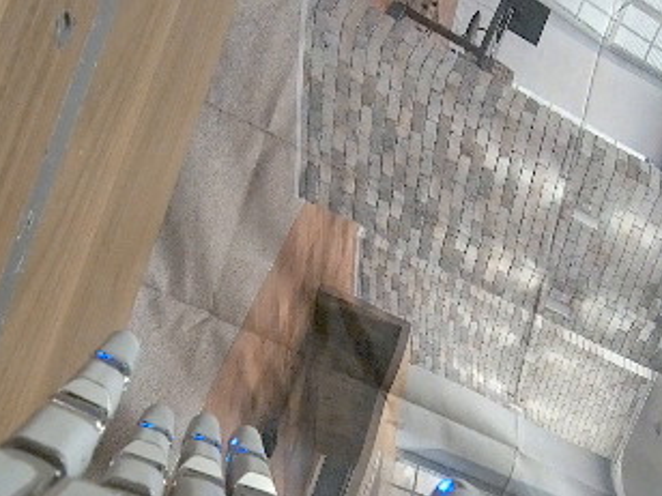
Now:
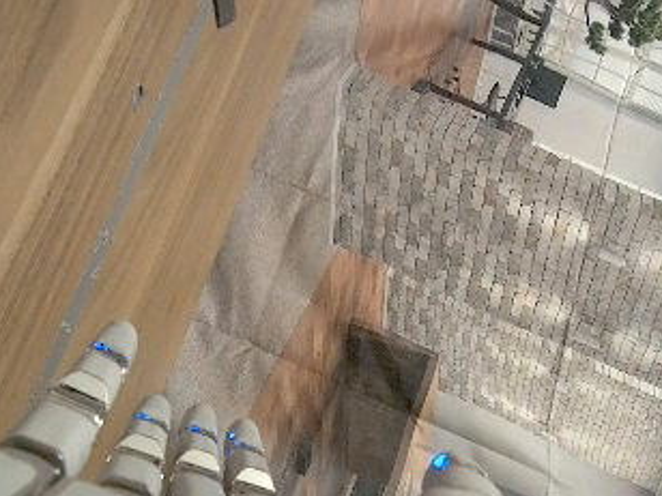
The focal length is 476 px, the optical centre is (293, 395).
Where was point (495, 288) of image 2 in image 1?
[469, 251]
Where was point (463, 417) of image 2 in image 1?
[433, 391]
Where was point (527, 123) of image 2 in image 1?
[508, 61]
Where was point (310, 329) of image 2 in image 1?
[274, 297]
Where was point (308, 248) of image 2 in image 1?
[271, 201]
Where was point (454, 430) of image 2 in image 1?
[424, 404]
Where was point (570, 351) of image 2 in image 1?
[540, 318]
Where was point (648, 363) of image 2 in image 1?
[613, 331]
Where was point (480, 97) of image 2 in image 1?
[459, 27]
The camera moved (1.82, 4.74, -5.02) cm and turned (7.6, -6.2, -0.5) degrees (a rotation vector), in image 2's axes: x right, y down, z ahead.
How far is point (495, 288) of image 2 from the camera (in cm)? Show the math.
In image 1: (469, 251)
Lens distortion: small, but non-square pixels can throw off triangulation
Depth by eye ≈ 66.0 cm
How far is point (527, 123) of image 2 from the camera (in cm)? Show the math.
In image 1: (508, 61)
Lens distortion: small, but non-square pixels can throw off triangulation
Depth by eye ≈ 73.5 cm
